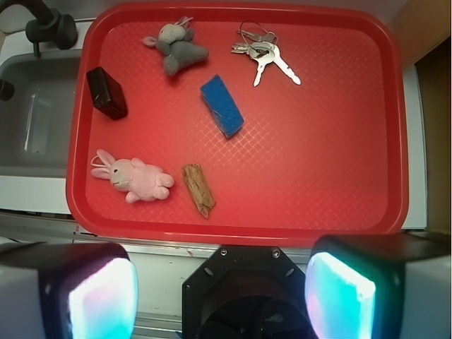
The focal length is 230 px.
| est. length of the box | 0.06 m |
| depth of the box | 0.26 m |
